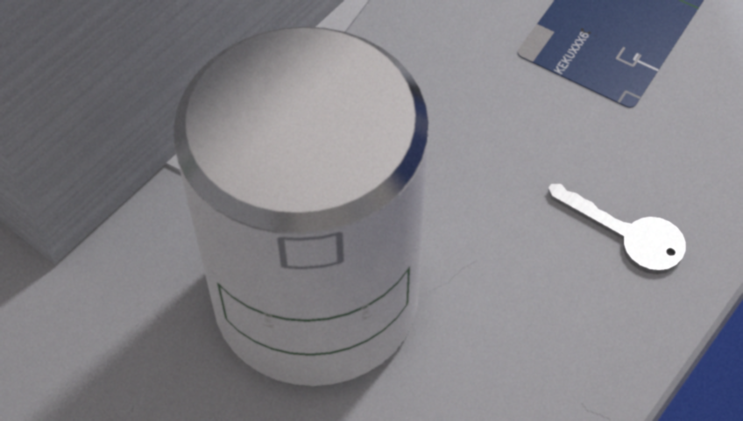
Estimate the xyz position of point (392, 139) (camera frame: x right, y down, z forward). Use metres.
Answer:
(0.006, -0.020, 0.343)

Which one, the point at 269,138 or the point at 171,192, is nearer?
the point at 269,138

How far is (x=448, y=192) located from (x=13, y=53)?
0.17m

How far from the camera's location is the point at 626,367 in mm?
425

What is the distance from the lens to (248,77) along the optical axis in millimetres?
355

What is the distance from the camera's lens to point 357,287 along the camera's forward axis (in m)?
0.36

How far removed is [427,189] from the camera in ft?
1.53

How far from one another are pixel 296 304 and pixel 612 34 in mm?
212

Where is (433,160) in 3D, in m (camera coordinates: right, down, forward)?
(0.024, -0.020, 0.473)

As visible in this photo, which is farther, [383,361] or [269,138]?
[383,361]

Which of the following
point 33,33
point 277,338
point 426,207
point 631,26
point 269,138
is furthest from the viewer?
point 631,26

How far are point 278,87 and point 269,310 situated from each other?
0.230 ft

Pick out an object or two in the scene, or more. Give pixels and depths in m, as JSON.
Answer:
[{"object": "key", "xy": [637, 236], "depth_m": 0.449}]

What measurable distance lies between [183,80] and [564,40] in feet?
0.53

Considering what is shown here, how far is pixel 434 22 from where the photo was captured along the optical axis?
51.1cm

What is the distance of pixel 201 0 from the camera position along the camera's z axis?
0.43 metres

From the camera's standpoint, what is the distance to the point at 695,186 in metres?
0.47

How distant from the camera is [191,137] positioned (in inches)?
13.51
